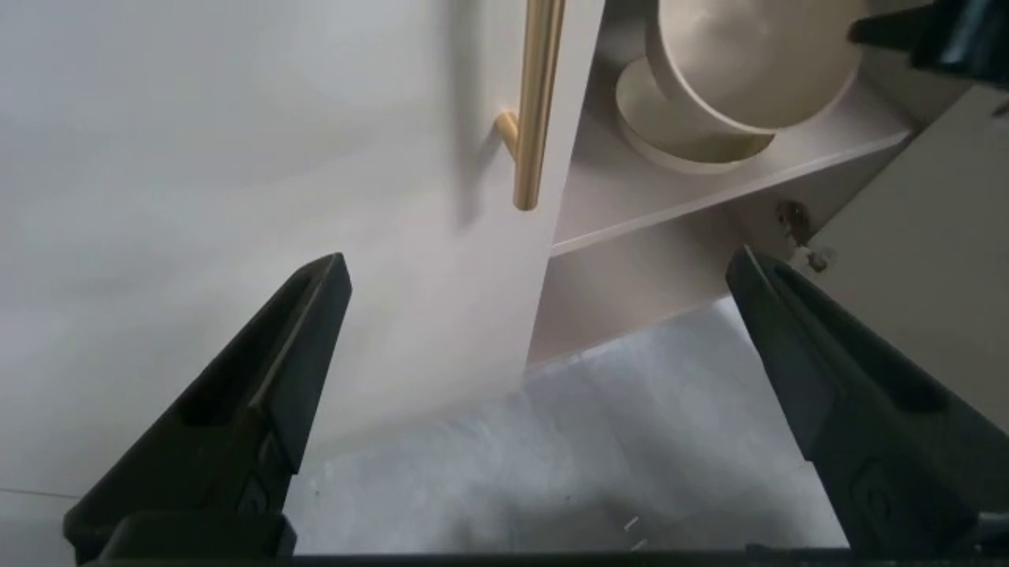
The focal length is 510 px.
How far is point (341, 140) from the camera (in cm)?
19.4
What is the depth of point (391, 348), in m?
0.38
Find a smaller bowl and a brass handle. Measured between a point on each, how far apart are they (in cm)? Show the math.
Smaller bowl: at (696, 150), depth ≈ 43.6 cm
Brass handle: at (524, 131), depth ≈ 20.5 cm
Gap across the image ≈ 16.6 cm
Depth gap = 43.6 − 20.5 = 23.1 cm
Distance = √(gap across the image² + depth gap²) = √(16.6² + 23.1²) = 28.4 cm
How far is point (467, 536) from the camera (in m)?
0.65
